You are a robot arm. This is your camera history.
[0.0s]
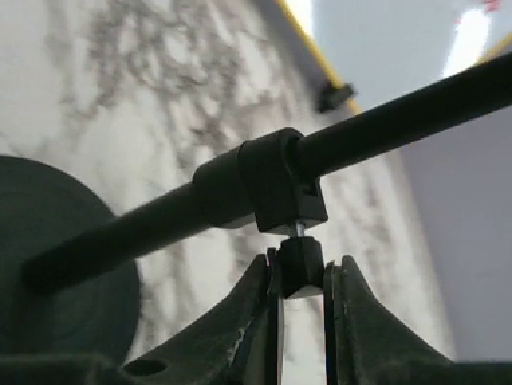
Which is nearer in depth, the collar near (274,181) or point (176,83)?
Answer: Looking at the collar near (274,181) and point (176,83), what sits nearer the lens is the collar near (274,181).
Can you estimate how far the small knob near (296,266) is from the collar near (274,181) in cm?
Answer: The direct distance between the collar near (274,181) and the small knob near (296,266) works out to 2 cm.
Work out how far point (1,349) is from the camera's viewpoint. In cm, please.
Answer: The distance from the camera to point (1,349) comes out to 20 cm.
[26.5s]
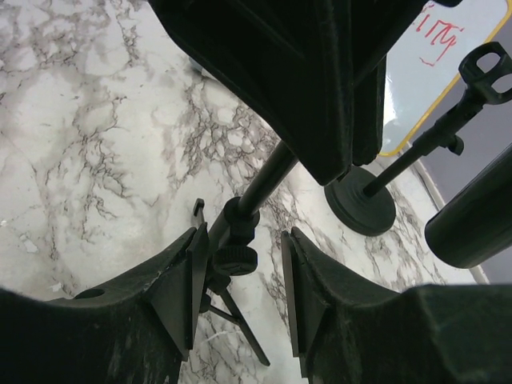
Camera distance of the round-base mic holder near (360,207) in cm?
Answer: Seen from the camera, the round-base mic holder near (360,207) lies at a depth of 42 cm.
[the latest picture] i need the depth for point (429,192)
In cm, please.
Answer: Looking through the camera, point (429,192) is about 54 cm away.
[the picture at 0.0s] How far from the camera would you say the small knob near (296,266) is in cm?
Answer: Measured from the camera, the small knob near (296,266) is 13 cm away.
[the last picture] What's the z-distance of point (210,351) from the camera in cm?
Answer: Point (210,351) appears at a camera distance of 26 cm.
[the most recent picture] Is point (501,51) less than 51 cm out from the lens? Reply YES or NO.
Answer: YES
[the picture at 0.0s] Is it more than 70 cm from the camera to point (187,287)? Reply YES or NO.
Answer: NO
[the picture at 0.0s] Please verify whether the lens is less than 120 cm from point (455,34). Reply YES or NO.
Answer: YES
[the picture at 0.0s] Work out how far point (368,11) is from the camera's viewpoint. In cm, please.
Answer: The camera is separated from point (368,11) by 49 cm.
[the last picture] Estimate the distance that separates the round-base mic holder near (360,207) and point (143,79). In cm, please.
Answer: The straight-line distance between the round-base mic holder near (360,207) and point (143,79) is 34 cm.
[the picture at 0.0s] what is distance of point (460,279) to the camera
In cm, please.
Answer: In camera coordinates, point (460,279) has a depth of 60 cm.
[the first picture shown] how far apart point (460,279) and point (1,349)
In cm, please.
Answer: The real-world distance between point (460,279) and point (1,349) is approximately 52 cm.
